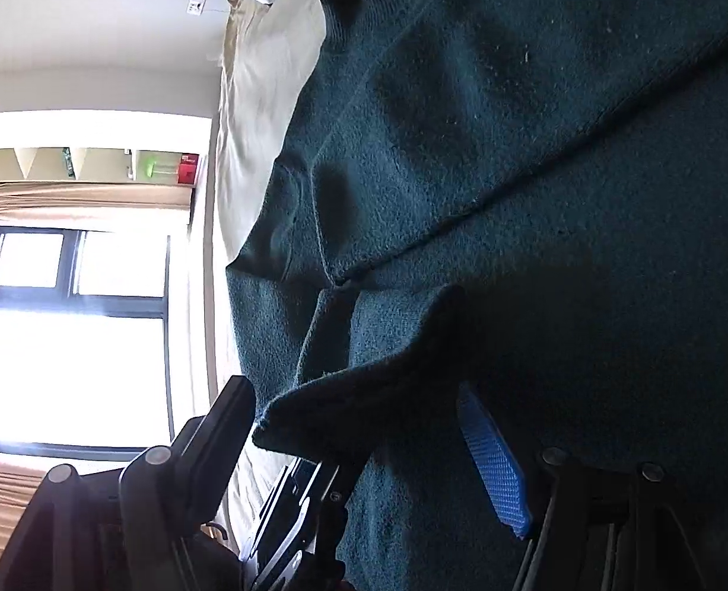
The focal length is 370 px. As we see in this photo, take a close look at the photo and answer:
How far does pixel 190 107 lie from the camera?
5.826 ft

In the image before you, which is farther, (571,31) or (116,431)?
(116,431)

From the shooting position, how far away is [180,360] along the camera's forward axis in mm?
2319

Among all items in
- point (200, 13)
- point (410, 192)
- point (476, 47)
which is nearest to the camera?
point (476, 47)

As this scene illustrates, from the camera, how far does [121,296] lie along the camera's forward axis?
2.372 m

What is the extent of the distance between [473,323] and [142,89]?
2.371 meters

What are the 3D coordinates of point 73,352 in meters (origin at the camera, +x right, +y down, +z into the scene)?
(-2.101, 0.419, 2.061)

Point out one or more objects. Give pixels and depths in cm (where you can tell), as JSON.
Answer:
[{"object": "window", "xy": [67, 291]}, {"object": "sweater", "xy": [601, 173], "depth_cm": 9.0}, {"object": "sleeve cuff", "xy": [358, 404]}]

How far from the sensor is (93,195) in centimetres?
210.3

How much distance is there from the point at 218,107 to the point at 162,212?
947mm

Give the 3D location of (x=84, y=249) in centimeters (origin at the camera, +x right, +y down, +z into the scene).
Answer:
(-216.1, -35.4, 225.9)

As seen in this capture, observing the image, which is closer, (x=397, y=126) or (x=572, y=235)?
(x=572, y=235)

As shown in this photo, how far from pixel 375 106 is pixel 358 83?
0.040 metres

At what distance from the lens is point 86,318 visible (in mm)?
2181

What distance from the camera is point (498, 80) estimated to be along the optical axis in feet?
0.395

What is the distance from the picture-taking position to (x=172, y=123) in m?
1.783

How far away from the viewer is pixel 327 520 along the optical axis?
120mm

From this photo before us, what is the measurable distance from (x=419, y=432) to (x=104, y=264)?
2969 mm
